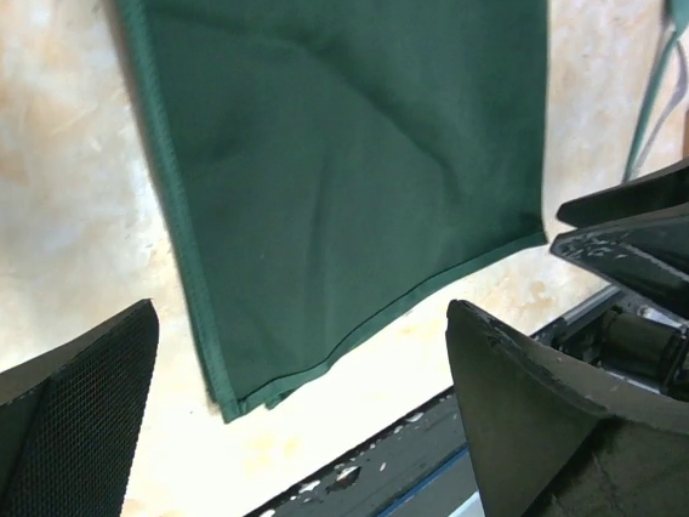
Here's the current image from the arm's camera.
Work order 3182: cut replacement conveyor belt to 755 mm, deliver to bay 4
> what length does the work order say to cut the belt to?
The belt should be cut to 755 mm.
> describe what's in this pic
A dark green cloth lies on a pale mottled surface, with dark gripper fingers at the lower edges and some black objects on the right.
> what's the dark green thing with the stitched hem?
It's a piece of cloth, like a towel or napkin.
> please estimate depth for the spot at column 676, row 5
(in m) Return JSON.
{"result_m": 0.459}
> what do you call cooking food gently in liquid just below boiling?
Simmering
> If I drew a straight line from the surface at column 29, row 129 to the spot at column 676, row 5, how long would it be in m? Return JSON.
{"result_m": 0.516}
